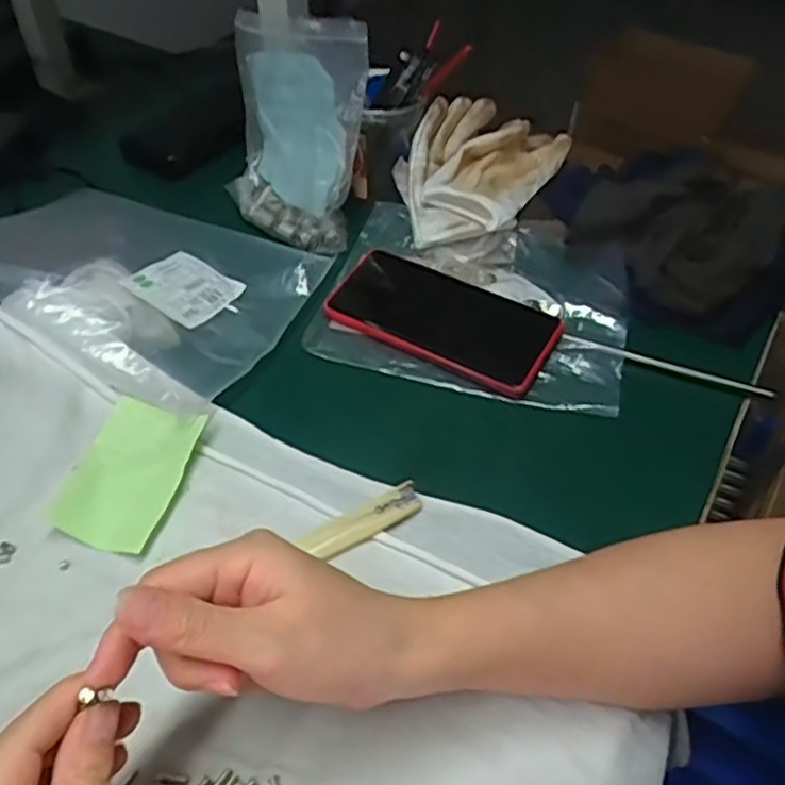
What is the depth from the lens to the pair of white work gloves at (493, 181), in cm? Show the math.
Edge pixels: (394, 167), (561, 167)
True size parallel to the image plane ≈ 14.6 cm
Apparent size = 561 − 394 = 167 px
Focal length ≈ 720 px
Distance = focal length × true size / apparent size = 720 × 14.6 / 167 = 62.9 cm
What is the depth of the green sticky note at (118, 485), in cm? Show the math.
Edge pixels: (167, 411), (85, 544)
True size parallel to the image plane ≈ 9.2 cm
Apparent size = √((167 − 85)² + (544 − 411)²) = 156 px
Distance = focal length × true size / apparent size = 720 × 9.2 / 156 = 42.5 cm
